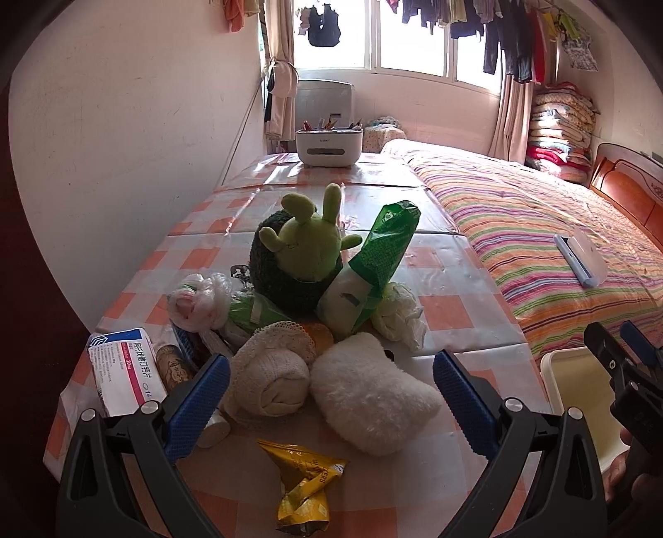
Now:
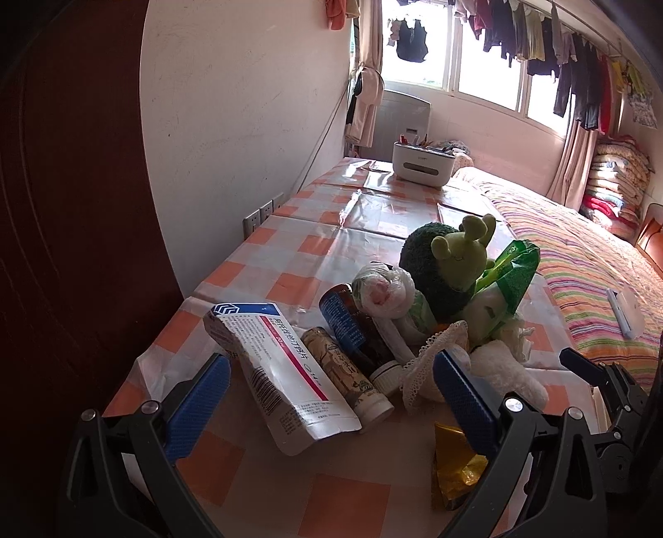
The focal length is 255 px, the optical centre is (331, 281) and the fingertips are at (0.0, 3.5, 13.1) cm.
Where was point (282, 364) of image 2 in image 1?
[120, 387]
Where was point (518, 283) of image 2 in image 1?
[377, 258]
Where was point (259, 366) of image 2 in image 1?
[100, 388]
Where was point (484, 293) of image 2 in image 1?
[338, 278]
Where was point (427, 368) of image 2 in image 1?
[232, 382]
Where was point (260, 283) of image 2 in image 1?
[143, 309]
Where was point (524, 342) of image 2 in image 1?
[416, 326]
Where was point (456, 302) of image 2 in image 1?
[311, 294]
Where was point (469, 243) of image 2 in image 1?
[304, 226]
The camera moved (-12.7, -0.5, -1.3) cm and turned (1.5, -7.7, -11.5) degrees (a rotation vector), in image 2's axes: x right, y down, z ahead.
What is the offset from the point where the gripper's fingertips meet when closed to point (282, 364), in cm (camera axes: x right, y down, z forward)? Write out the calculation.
Same point in image 1: (120, 387)
Lens distortion: too large to triangulate
Depth by eye ≈ 16.9 cm
Right of the camera ≈ -3.4 cm
Down from the camera ≈ 5.8 cm
From the fingertips = (right, down, depth) - fingertips = (-3.4, 5.8, 16.9) - (0.0, 3.5, 13.1) = (-3.4, 2.3, 3.8) cm
If I closed now, would that point be between the fingertips? no
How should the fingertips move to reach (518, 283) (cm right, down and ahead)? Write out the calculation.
Same point in image 1: (377, 258)
Lens distortion: too large to triangulate
Depth by eye ≈ 21.3 cm
Right of the camera ≈ 19.5 cm
Down from the camera ≈ 0.2 cm
From the fingertips = (right, down, depth) - fingertips = (19.5, 0.2, 21.3) - (0.0, 3.5, 13.1) = (19.5, -3.3, 8.2) cm
If I closed now, would that point be between the fingertips? no
